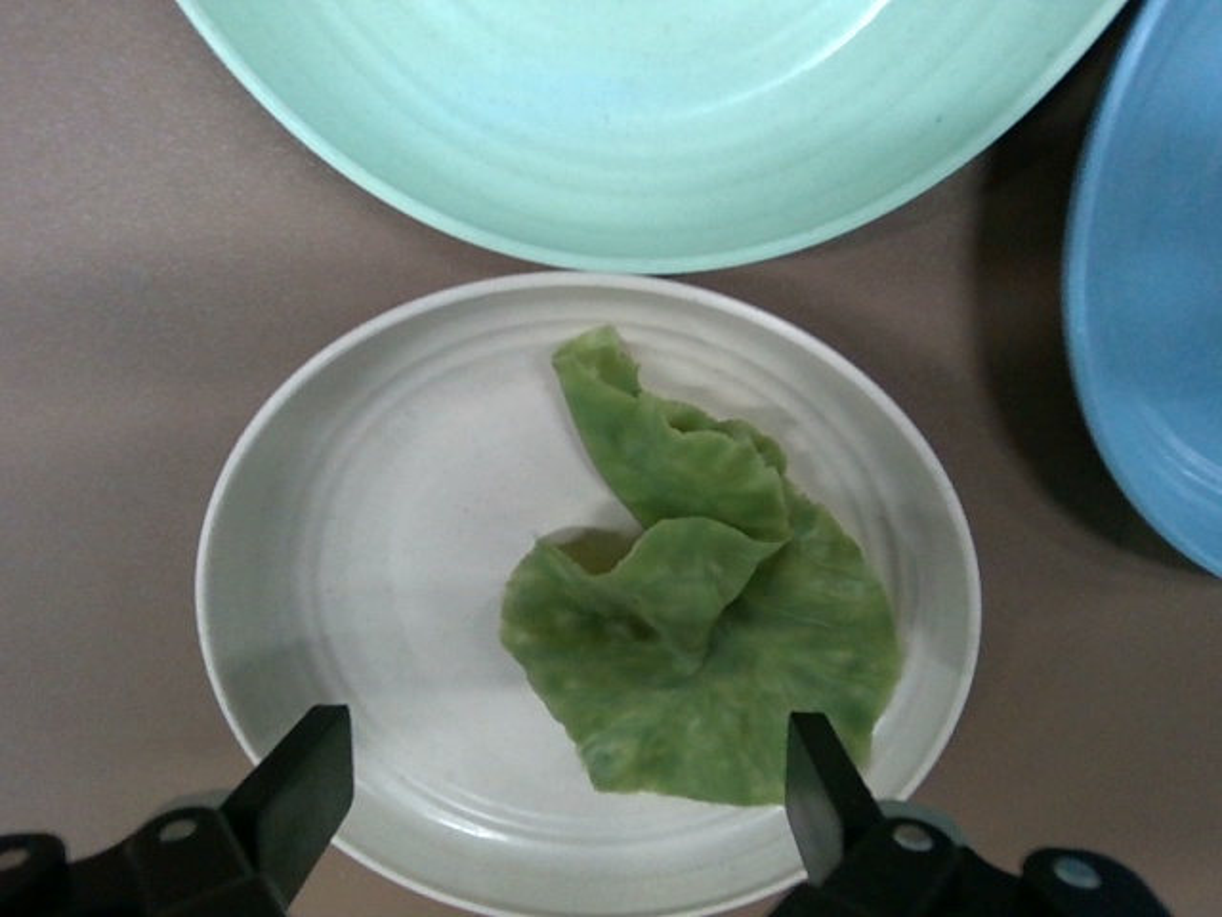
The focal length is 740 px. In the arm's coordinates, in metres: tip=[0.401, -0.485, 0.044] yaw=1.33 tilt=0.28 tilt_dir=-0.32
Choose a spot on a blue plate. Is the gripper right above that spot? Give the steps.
Blue plate: pixel (1142, 272)
Where the gripper would land: (581, 639)
Gap right in the picture ≈ 0.132 m
Gap up in the picture ≈ 0.095 m
Picture right, in the arm's axes = (cos(yaw), sin(yaw)) = (cos(1.33), sin(1.33)) = (0.238, 0.971)
Picture up, in the arm's axes = (-sin(yaw), cos(yaw)) = (-0.971, 0.238)
Move = gap right × picture right + gap up × picture up = 0.132 × (0.238, 0.971) + 0.095 × (-0.971, 0.238) = (-0.061, 0.151) m
New position = tip + move = (0.401, -0.485) + (-0.061, 0.151) = (0.340, -0.334) m
Length of the move = √((-0.061)² + 0.151²) = 0.163 m
Lined up (within 0.02 m)? 0.163 ≥ 0.02, so no
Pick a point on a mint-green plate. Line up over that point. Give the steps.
Mint-green plate: pixel (596, 134)
Where the gripper would land: (581, 639)
Gap right in the picture ≈ 0.007 m
Gap up in the picture ≈ 0.125 m
Picture right, in the arm's axes = (cos(yaw), sin(yaw)) = (cos(1.33), sin(1.33)) = (0.238, 0.971)
Picture up, in the arm's axes = (-sin(yaw), cos(yaw)) = (-0.971, 0.238)
Move = gap right × picture right + gap up × picture up = 0.007 × (0.238, 0.971) + 0.125 × (-0.971, 0.238) = (-0.120, 0.037) m
New position = tip + move = (0.401, -0.485) + (-0.120, 0.037) = (0.281, -0.448) m
Length of the move = √((-0.120)² + 0.037²) = 0.126 m
Lined up before the move (within 0.02 m)? 0.126 ≥ 0.02, so no
